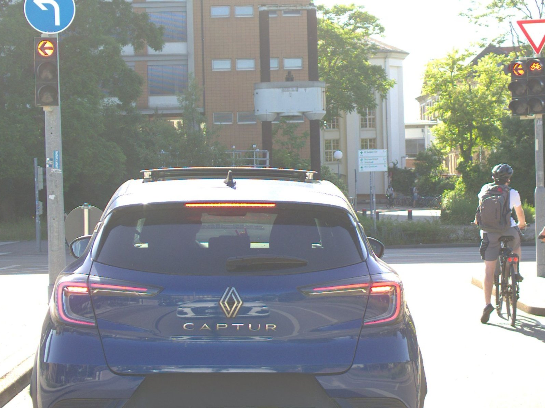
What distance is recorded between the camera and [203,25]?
3123 inches

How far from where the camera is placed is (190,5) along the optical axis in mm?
79424

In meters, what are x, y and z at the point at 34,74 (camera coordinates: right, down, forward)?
(-10.84, -5.87, 53.20)

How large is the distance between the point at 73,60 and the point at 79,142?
9.70 metres

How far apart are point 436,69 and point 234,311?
7583 centimetres

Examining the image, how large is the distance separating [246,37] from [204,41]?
2.85m

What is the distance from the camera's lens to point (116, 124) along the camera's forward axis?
206 feet

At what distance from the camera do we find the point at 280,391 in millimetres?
4897

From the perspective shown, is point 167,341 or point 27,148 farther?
point 27,148

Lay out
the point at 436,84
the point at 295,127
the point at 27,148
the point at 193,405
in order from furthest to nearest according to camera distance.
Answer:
the point at 436,84 → the point at 295,127 → the point at 27,148 → the point at 193,405

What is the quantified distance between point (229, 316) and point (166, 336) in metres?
0.28

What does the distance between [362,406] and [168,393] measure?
818 mm

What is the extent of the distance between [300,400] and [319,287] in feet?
1.57

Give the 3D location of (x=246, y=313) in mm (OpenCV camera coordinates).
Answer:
(-105, 451, 4805)

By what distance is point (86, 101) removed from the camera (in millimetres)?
53074

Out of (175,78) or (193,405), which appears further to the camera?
(175,78)

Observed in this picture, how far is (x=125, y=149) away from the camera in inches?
2140

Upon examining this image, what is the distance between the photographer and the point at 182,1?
79422mm

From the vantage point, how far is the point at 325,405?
4841mm

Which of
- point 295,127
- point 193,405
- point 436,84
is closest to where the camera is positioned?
point 193,405

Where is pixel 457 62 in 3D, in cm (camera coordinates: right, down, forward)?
(1242, -949, 7842)

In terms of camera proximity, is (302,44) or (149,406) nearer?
(149,406)

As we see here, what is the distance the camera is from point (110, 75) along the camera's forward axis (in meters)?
54.7
